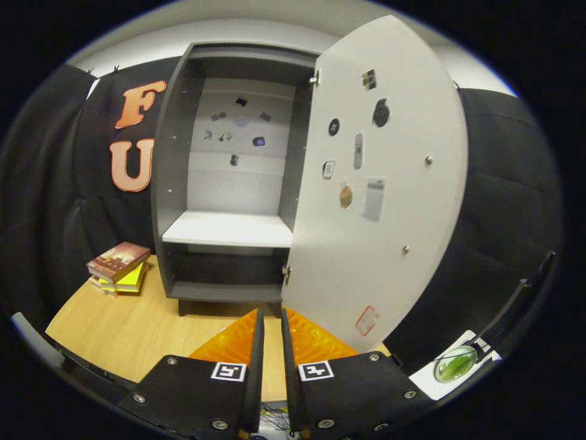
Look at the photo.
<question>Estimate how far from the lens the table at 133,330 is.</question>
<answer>13.2 inches</answer>
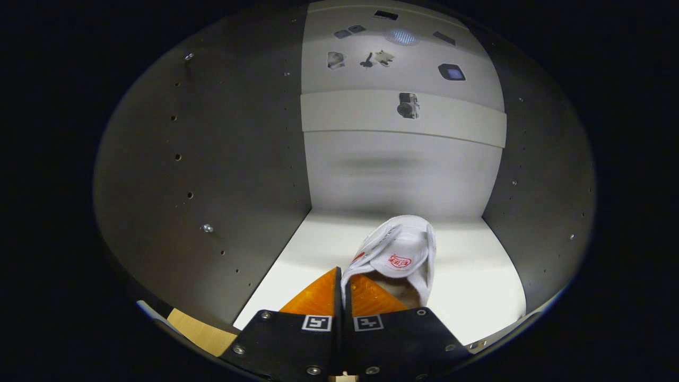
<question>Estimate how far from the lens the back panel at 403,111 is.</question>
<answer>8.1 inches</answer>
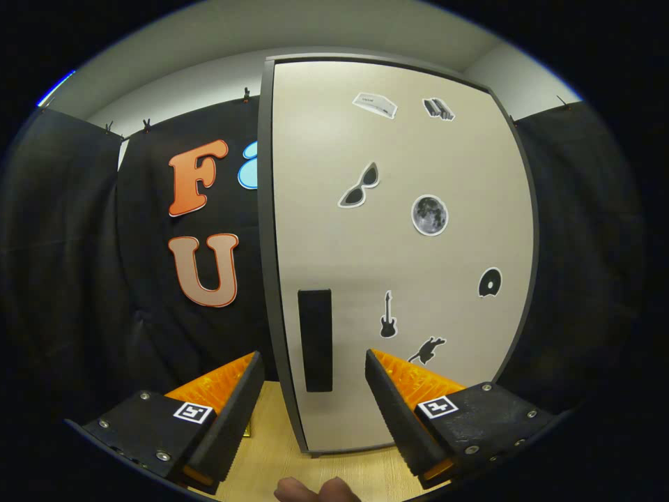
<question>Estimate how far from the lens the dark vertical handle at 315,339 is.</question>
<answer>8.4 inches</answer>
